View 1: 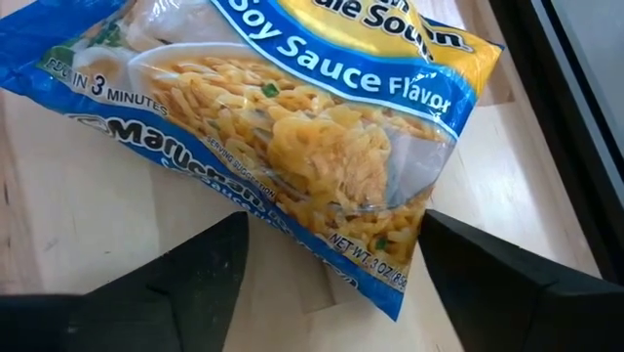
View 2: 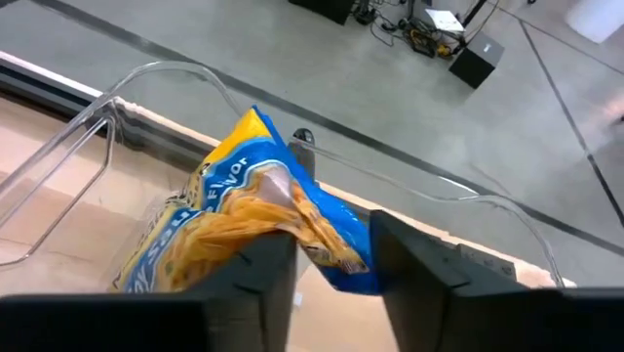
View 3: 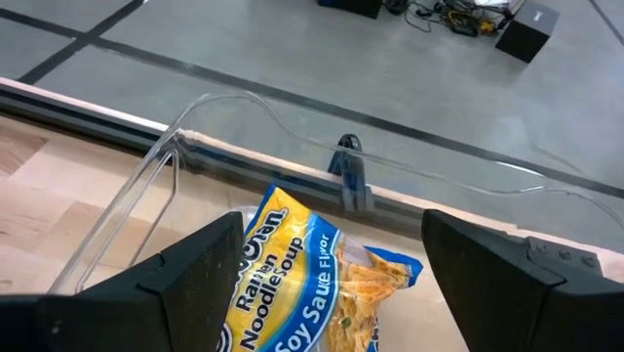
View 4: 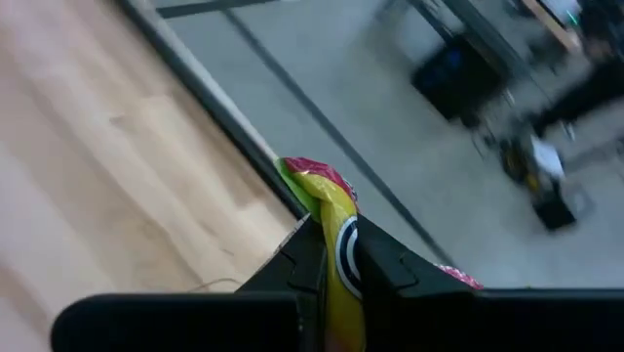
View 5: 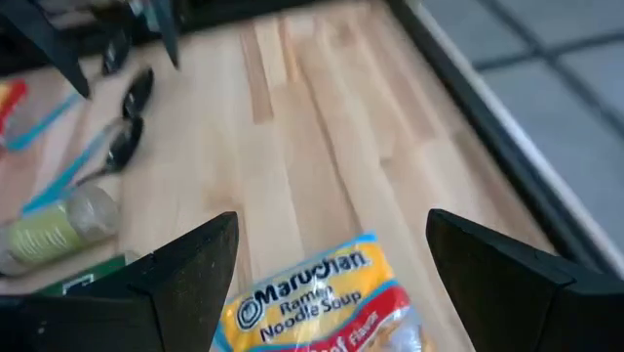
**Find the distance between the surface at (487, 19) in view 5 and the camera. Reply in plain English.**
Looks like 70in.

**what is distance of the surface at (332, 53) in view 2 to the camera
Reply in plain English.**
Roughly 83in.

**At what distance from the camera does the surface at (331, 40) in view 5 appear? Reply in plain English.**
Maybe 16in.

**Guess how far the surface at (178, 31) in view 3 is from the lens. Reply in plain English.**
That's 72in.

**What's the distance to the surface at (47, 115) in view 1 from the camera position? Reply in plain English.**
Around 4in.

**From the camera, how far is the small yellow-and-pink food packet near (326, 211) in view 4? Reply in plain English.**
The camera is 4in from the small yellow-and-pink food packet near (326, 211) in view 4.

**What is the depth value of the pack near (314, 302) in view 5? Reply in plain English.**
I'd say 8in.

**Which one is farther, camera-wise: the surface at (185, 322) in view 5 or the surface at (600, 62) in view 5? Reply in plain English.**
The surface at (600, 62) in view 5 is the more distant one.

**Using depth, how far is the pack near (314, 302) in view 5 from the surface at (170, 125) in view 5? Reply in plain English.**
I get 10in.

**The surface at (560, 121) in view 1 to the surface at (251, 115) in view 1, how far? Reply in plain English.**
Somewhere around 6in.

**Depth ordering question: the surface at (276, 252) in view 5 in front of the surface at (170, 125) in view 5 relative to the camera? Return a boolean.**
True

